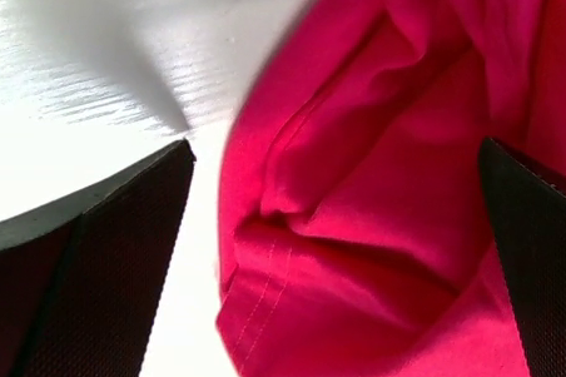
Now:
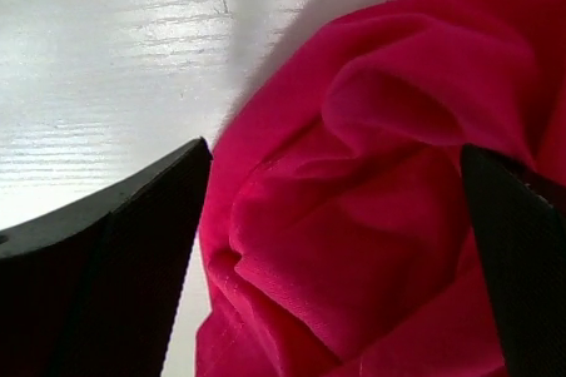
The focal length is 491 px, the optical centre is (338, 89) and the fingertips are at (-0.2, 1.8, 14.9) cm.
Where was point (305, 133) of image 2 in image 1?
[366, 43]
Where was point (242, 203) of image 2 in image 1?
[283, 155]
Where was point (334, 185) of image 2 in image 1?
[396, 102]
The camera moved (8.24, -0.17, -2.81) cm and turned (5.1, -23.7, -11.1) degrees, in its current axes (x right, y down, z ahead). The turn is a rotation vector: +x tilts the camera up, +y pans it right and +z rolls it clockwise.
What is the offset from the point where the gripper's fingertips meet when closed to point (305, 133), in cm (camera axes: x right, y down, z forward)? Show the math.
Match in image 1: (366, 43)
Lens distortion: small
With the camera's turn undone = (366, 43) rotated by (-5.1, 23.7, 11.1) degrees = (591, 113)
Disparity in x = 591 - 305 = 286 px
Pixels from centre = 591 - 338 = 253 px
Depth = (focal length × move right - pixels from centre × move ahead) / disparity = (491 × 8.24 - 253 × (-2.81)) / 286 = (4045.84 - (-710.93)) / 286 = 4756.77 / 286 = 16.6 cm
Right of the camera = (x - centre x) × depth / focal length = (305 - 338) × 16.6 / 491 = -1.1 cm
Down from the camera = (y - centre y) × depth / focal length = (133 - 89) × 16.6 / 491 = 1.5 cm
Offset = (right, down, depth) - fingertips = (-1.1, 1.5, 16.6) - (-0.2, 1.8, 14.9) = (-0.9, -0.3, 1.7) cm
Between the fingers? maybe
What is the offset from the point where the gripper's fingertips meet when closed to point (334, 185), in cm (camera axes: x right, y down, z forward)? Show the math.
Match in image 1: (396, 102)
Lens distortion: small
With the camera's turn undone = (396, 102) rotated by (-5.1, 23.7, 11.1) degrees = (617, 186)
Disparity in x = 617 - 334 = 283 px
Pixels from centre = 617 - 338 = 279 px
Depth = (focal length × move right - pixels from centre × move ahead) / disparity = (491 × 8.24 - 279 × (-2.81)) / 283 = (4045.84 - (-783.99)) / 283 = 4829.83 / 283 = 17.1 cm
Right of the camera = (x - centre x) × depth / focal length = (334 - 338) × 17.1 / 491 = -0.1 cm
Down from the camera = (y - centre y) × depth / focal length = (185 - 89) × 17.1 / 491 = 3.3 cm
Offset = (right, down, depth) - fingertips = (-0.1, 3.3, 17.1) - (-0.2, 1.8, 14.9) = (0.1, 1.5, 2.2) cm
Between the fingers? no
